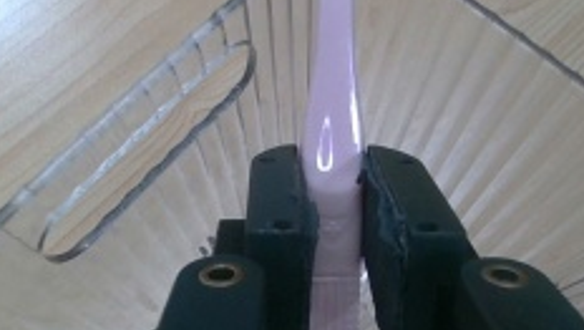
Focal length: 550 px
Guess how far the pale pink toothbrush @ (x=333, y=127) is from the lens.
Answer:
It's roughly 9.5 cm from the lens.
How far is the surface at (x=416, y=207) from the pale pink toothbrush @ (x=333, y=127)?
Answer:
The distance is about 2.1 cm.
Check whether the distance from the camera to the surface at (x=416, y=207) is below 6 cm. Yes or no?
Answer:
no
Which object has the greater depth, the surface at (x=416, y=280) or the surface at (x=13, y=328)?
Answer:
The more distant is the surface at (x=13, y=328).
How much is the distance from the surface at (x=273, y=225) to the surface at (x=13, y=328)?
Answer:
It's about 14.6 cm.
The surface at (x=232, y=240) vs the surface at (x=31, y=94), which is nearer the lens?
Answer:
The surface at (x=232, y=240) is nearer.
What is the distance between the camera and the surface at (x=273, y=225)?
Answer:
8.0 cm, roughly.
